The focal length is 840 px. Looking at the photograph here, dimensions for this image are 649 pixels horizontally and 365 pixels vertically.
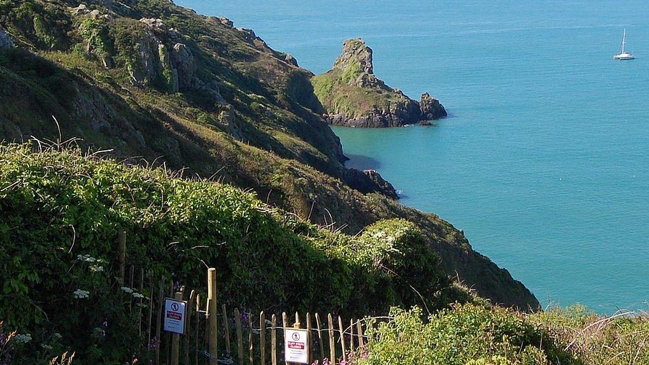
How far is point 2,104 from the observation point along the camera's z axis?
25.6 metres

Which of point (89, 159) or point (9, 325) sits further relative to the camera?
point (89, 159)

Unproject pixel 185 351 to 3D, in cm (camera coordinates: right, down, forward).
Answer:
(-156, 189, 967)

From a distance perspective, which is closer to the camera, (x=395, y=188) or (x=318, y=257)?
(x=318, y=257)

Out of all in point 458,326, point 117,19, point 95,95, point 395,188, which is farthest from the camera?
point 395,188

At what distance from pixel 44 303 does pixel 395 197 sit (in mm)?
60635

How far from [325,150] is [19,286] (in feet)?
198

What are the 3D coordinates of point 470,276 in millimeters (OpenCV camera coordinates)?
(5803, 3728, 33214)

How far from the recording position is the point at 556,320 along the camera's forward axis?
44.6 ft

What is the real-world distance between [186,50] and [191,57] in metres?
0.52

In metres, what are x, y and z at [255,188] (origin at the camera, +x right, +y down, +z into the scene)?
(-2.52, 0.19, 31.19)

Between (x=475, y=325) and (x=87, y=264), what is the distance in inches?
172

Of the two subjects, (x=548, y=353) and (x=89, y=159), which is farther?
(x=89, y=159)

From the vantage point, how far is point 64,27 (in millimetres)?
43389

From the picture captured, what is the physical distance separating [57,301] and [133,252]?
145 centimetres

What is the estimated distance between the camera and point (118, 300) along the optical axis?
9551 millimetres

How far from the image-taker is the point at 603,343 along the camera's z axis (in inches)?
403

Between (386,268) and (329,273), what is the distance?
1.58 meters

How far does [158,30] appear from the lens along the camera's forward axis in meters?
47.9

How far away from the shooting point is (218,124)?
4223 centimetres

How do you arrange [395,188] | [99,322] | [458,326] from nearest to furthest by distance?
[458,326] < [99,322] < [395,188]

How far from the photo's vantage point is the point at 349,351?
31.2ft

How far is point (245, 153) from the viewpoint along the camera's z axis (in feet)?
114
